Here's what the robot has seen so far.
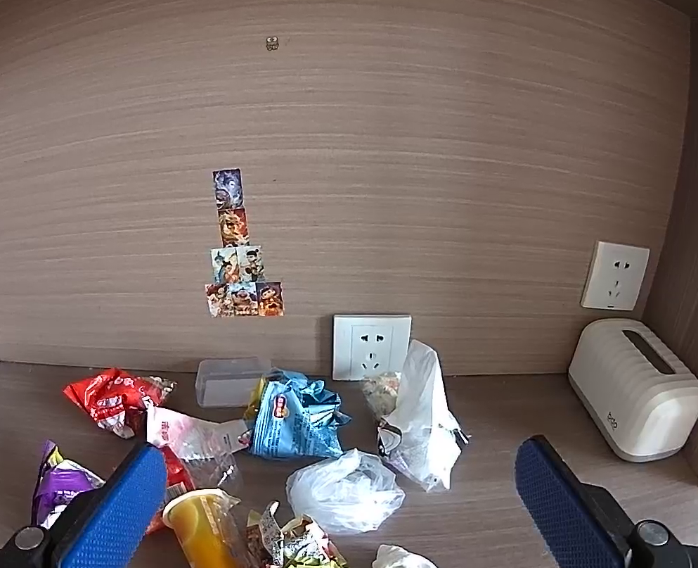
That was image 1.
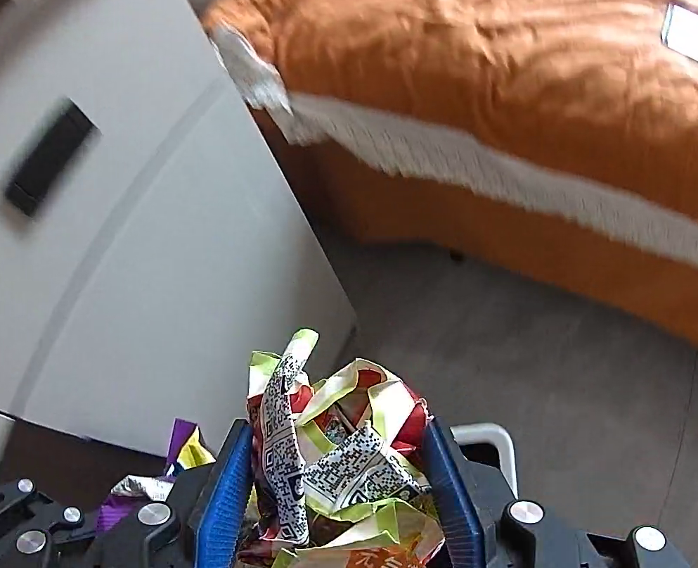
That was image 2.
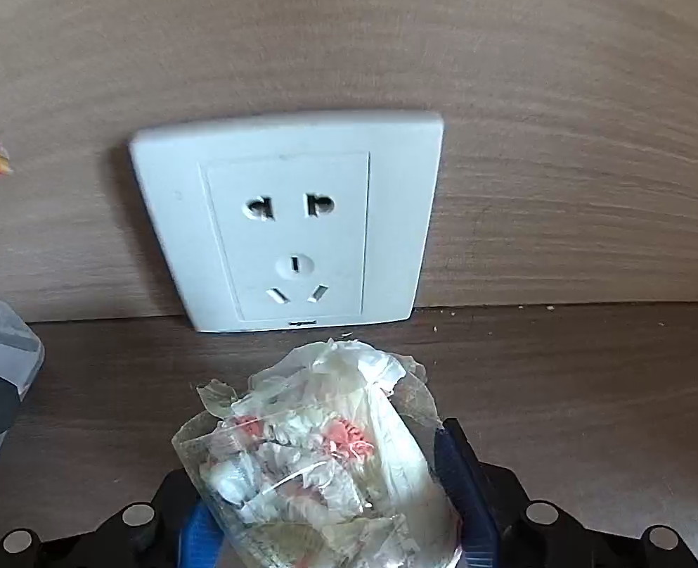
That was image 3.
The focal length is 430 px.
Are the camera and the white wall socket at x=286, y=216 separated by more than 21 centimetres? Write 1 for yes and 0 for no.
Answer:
0
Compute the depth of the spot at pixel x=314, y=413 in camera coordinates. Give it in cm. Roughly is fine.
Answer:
9 centimetres
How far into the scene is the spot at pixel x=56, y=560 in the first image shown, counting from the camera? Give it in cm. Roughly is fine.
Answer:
5 centimetres
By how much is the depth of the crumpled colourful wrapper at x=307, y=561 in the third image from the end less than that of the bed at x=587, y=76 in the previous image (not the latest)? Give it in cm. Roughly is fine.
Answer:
17 centimetres
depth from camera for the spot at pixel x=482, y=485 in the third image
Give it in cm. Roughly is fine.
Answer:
8 centimetres
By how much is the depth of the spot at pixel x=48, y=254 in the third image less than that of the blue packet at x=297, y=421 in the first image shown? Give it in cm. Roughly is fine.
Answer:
21 centimetres
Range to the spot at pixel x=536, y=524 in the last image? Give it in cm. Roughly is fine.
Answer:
7 centimetres
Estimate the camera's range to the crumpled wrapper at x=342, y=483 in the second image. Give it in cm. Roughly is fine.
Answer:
9 centimetres
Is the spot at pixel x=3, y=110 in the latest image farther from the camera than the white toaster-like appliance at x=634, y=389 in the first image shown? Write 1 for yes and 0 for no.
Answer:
0
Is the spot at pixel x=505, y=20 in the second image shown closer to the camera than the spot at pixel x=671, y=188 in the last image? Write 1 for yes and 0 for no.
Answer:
0
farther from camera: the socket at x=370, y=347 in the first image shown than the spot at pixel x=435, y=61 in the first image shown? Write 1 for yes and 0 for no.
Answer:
1
